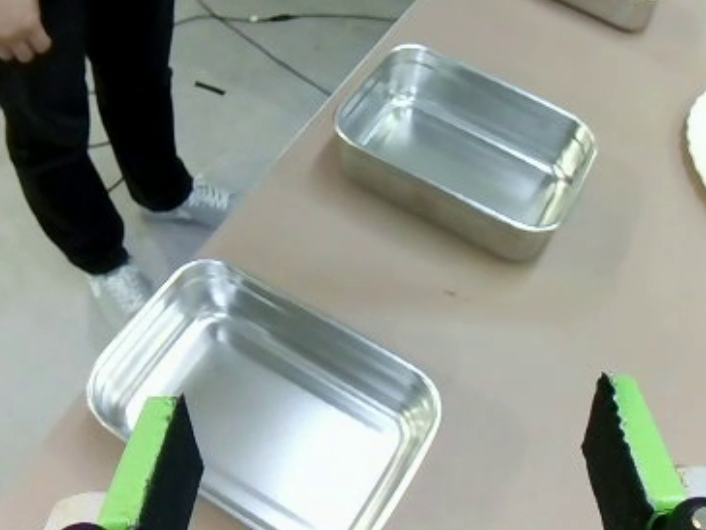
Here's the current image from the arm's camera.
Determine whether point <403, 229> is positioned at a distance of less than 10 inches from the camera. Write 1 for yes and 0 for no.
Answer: 0
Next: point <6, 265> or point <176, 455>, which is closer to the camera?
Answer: Point <176, 455>.
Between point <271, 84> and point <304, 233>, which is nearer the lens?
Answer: Point <304, 233>.
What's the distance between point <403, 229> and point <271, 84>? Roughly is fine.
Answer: 55 inches.
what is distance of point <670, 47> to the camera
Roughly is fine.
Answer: 27 inches.
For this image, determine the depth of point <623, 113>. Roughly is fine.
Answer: 24 inches.
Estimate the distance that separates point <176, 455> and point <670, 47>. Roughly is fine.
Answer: 29 inches.
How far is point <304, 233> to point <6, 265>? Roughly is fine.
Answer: 46 inches.
